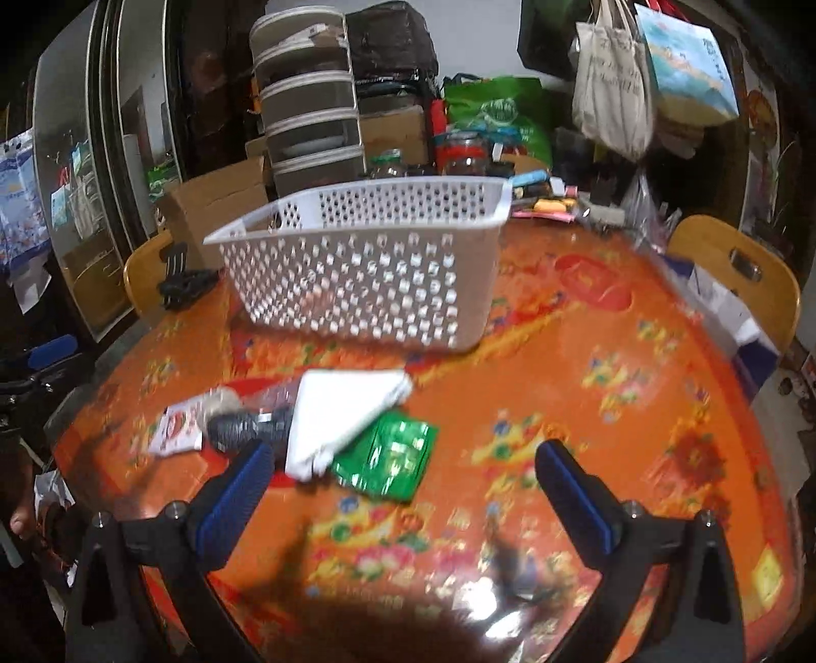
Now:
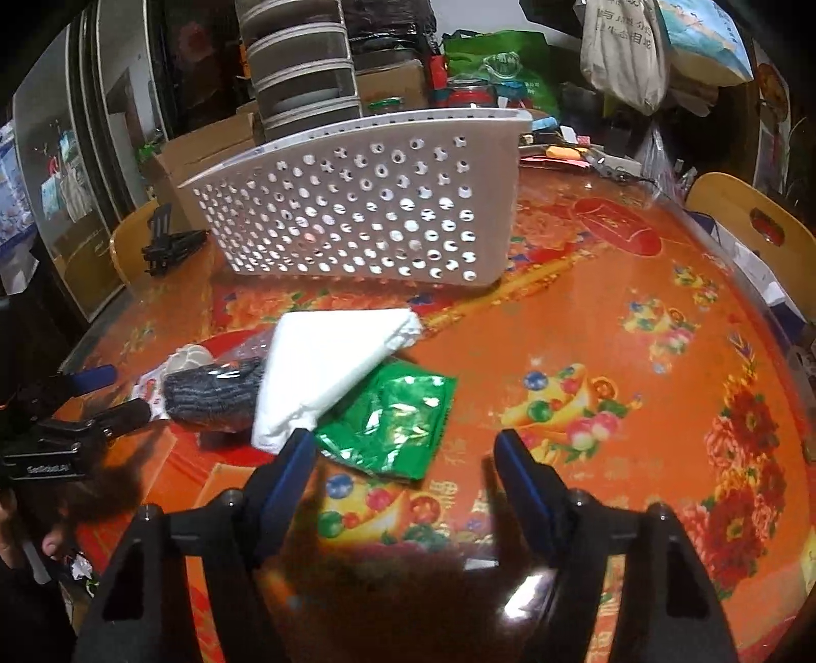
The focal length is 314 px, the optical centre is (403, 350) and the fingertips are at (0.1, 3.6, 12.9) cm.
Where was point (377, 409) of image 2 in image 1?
[378, 447]
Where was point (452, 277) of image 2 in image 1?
[439, 343]
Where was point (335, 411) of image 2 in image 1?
[347, 449]
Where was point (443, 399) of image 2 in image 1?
[428, 442]
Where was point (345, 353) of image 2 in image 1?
[355, 406]
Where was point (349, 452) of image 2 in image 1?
[357, 479]
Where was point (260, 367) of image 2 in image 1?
[288, 415]
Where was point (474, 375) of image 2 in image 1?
[452, 423]
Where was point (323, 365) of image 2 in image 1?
[338, 415]
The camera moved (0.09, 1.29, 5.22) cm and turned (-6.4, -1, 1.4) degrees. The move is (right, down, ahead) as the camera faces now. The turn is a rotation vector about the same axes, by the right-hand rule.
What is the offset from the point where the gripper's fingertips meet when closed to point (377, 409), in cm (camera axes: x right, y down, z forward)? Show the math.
Same point in image 1: (378, 447)
Lens distortion: small
Corrected for the turn = (378, 447) rotated by (6.4, 1, -1.4) degrees = (386, 410)
Disparity in x = 386 − 377 = 9 px, too small to triangulate
Depth by eye ≈ 14.9 cm
Right of the camera = (x − centre x) × depth / focal length = (377 − 403) × 14.9 / 314 = -1.2 cm
Down from the camera = (y − centre y) × depth / focal length = (409 − 350) × 14.9 / 314 = 2.8 cm
Offset = (right, down, depth) − fingertips = (-1.2, 2.8, 14.9) − (0.1, 3.6, 12.9) = (-1.3, -0.8, 2.0) cm
Between the fingers? no
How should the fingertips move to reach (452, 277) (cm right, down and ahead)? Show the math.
Same point in image 1: (439, 343)
Lens distortion: small
Corrected for the turn = (439, 343) rotated by (6.4, 1, -1.4) degrees = (444, 307)
Disparity in y = 307 − 277 = 30 px
Pixels from centre = 307 − 350 = -43 px
Depth = (focal length × move down − pixels from centre × move ahead) / disparity = (314 × 1.29 − (-43) × 5.22) / 30 = (405.06 − (-224.46)) / 30 = 629.52 / 30 = 21.0 cm
Right of the camera = (x − centre x) × depth / focal length = (452 − 403) × 21.0 / 314 = 3.3 cm
Down from the camera = (y − centre y) × depth / focal length = (277 − 350) × 21.0 / 314 = -4.9 cm
Offset = (right, down, depth) − fingertips = (3.3, -4.9, 21.0) − (0.1, 3.6, 12.9) = (3.2, -8.5, 8.1) cm
Between the fingers? no
